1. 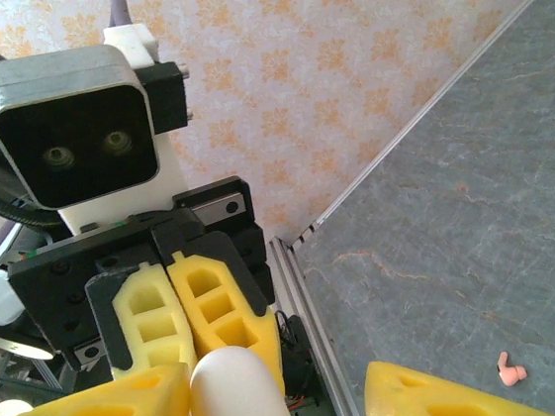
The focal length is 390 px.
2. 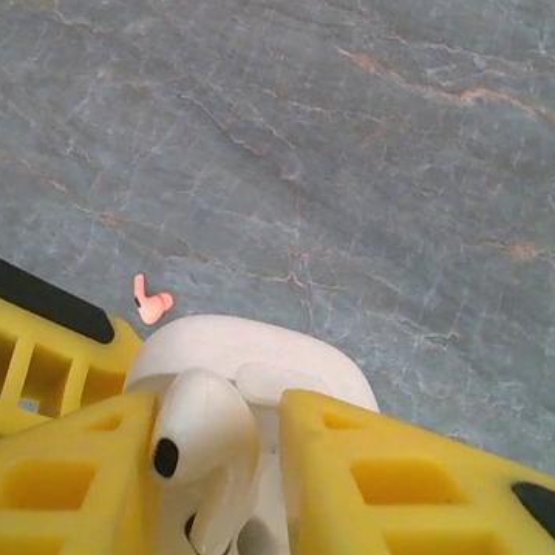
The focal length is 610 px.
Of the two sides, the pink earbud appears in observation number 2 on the left.
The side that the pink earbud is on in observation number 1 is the right.
